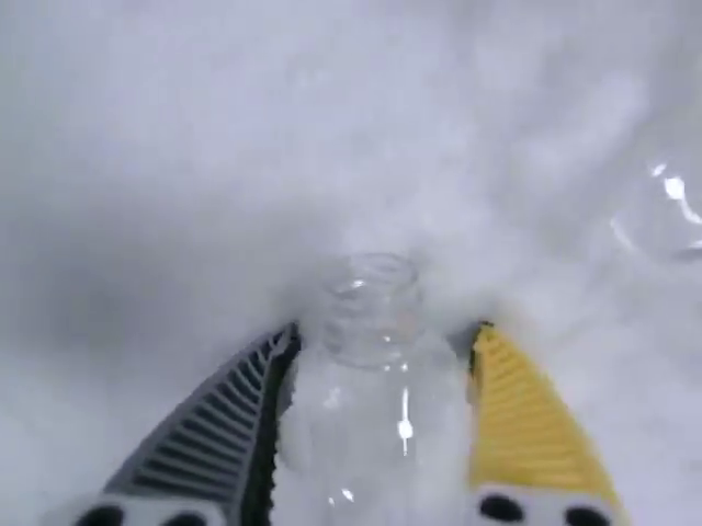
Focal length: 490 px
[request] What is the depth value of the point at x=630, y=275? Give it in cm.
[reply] 13.1
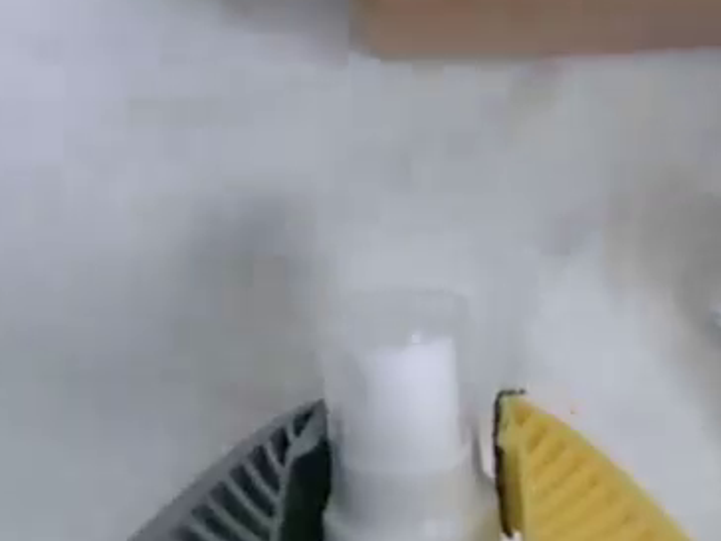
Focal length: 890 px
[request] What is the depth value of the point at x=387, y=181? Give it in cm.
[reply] 16.5
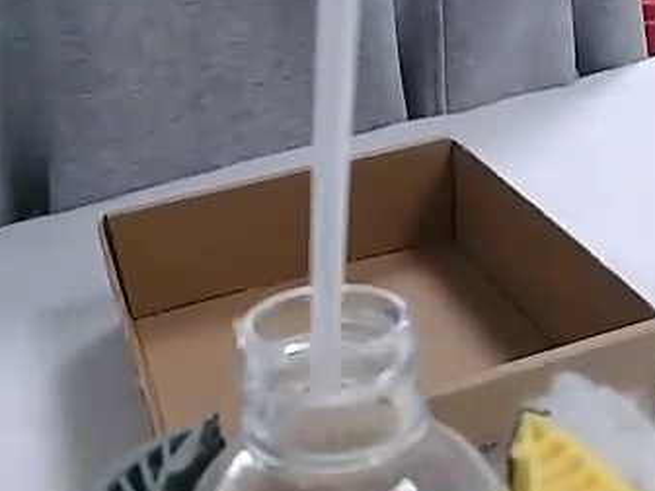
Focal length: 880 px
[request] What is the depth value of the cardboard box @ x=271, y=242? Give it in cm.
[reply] 39.5
